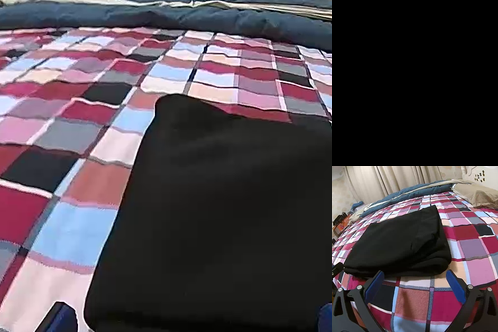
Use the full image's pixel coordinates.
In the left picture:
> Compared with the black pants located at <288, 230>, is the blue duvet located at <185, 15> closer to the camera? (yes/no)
no
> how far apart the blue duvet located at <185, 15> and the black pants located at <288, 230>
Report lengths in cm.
~75.7 cm
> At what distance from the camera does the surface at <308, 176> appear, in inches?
It's 8.9 in away.
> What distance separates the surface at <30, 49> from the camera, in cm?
Looks like 67.1 cm.
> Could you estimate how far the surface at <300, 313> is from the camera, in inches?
It's roughly 5.5 in from the lens.
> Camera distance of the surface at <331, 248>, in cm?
17.6 cm, roughly.
